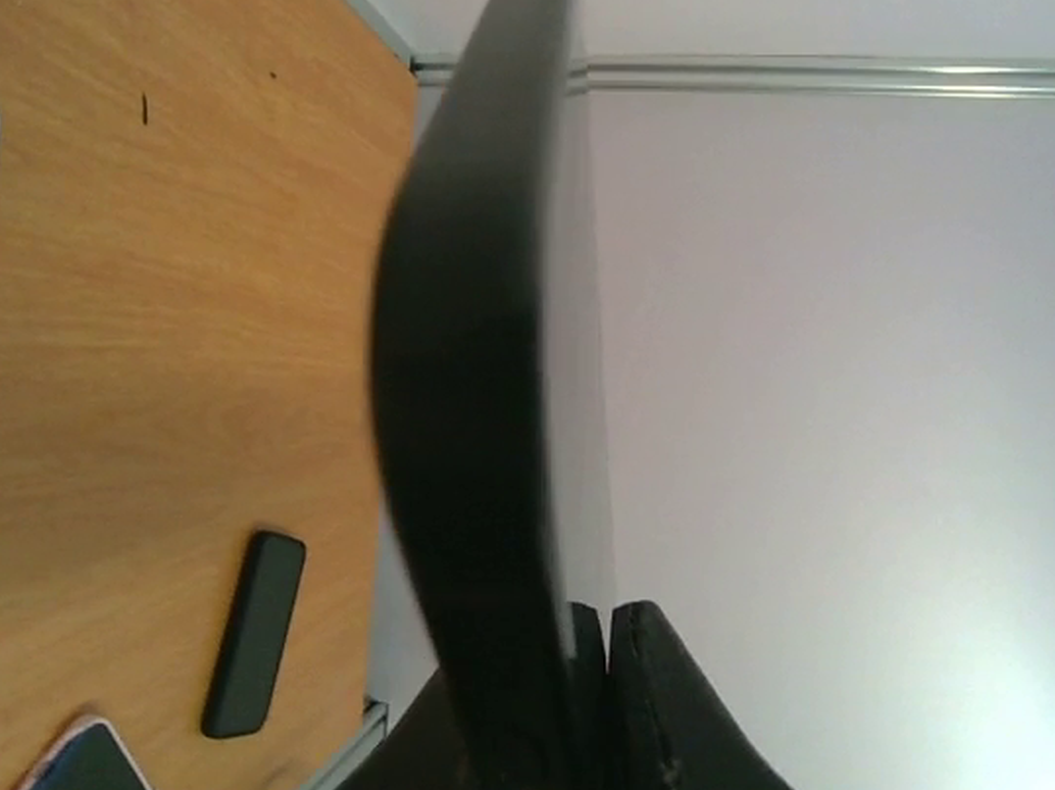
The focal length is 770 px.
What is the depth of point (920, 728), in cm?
76.8
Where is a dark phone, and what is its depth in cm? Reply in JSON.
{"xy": [255, 636], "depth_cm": 58.1}
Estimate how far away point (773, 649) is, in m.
0.795
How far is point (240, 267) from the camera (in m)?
0.547
